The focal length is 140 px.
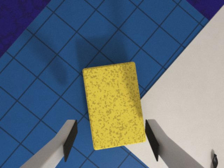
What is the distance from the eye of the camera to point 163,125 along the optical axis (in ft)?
0.613

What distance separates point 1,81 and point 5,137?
7.0 centimetres

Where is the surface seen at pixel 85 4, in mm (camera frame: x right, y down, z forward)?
(-35, -103, 186)

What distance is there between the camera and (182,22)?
0.627 feet

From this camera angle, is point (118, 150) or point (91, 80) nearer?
point (91, 80)

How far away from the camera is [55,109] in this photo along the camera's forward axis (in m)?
0.183

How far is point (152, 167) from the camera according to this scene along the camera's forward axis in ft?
0.609

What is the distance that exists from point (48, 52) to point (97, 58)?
0.204 feet

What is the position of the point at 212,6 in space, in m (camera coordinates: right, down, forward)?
(0.791, -0.611, 1.144)

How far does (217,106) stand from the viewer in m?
0.190

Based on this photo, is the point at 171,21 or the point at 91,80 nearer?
the point at 91,80

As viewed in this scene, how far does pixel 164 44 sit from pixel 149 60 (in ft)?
0.093

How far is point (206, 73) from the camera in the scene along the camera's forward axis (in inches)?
7.48

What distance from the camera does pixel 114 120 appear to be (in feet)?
0.504

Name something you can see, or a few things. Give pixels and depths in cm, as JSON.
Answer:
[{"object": "sponge", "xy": [114, 105], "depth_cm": 15.4}]

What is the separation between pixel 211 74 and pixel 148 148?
128 mm

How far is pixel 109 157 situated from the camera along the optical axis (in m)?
0.185
